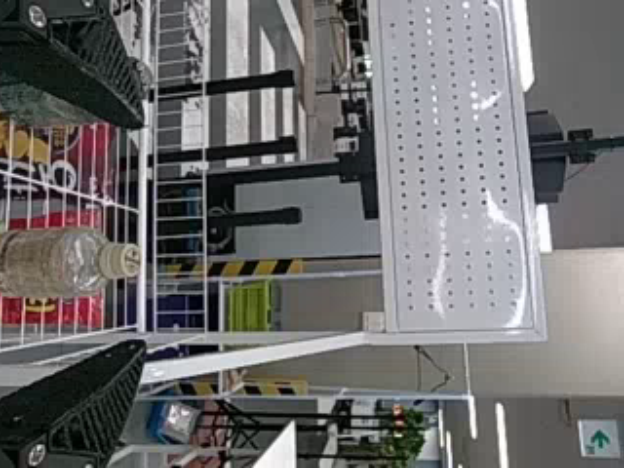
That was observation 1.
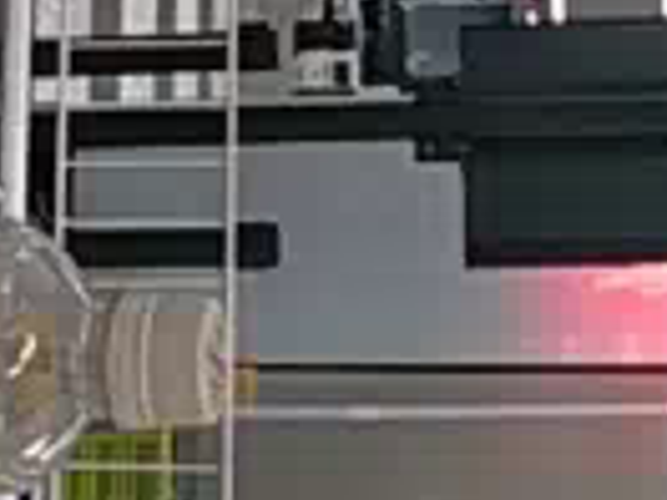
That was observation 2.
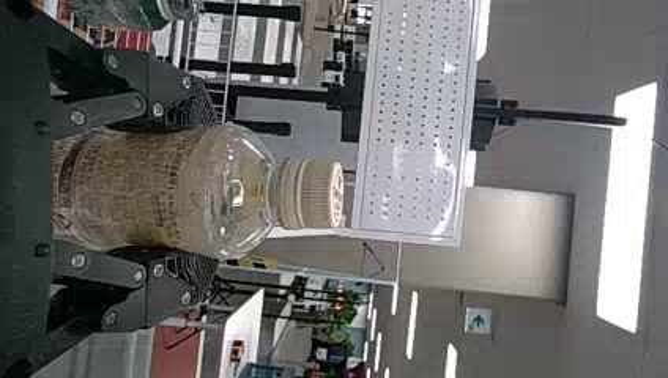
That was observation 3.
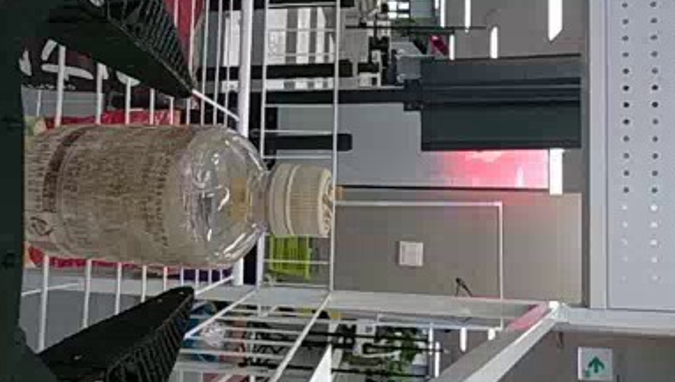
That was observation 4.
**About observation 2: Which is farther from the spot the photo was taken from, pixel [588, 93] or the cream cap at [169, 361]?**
Pixel [588, 93].

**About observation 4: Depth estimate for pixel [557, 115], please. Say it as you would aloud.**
One hundred thirty centimetres.

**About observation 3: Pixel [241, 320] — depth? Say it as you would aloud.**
One hundred fifty-four centimetres.

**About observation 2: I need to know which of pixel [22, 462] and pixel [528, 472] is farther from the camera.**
Pixel [528, 472].

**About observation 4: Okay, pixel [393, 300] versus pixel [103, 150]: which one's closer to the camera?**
Pixel [103, 150].

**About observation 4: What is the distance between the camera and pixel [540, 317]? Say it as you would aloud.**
Thirty-one centimetres.

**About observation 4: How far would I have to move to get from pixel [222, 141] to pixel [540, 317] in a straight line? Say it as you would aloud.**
Twenty-nine centimetres.

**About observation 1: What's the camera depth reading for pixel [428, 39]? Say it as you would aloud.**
Fifty-seven centimetres.

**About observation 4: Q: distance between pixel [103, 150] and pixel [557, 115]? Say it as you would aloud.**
One hundred forty-five centimetres.

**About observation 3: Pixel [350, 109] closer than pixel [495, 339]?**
Yes.

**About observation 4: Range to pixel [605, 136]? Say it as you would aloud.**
Thirty-five centimetres.

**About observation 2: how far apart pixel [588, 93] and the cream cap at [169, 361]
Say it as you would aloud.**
One hundred thirty centimetres.

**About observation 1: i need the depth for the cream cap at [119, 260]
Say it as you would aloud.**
Thirty-six centimetres.

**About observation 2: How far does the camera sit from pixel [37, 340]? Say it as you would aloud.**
Twenty-three centimetres.

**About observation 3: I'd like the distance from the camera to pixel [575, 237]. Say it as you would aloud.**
Two hundred thirteen centimetres.

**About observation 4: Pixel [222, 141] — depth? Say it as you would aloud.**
Sixteen centimetres.

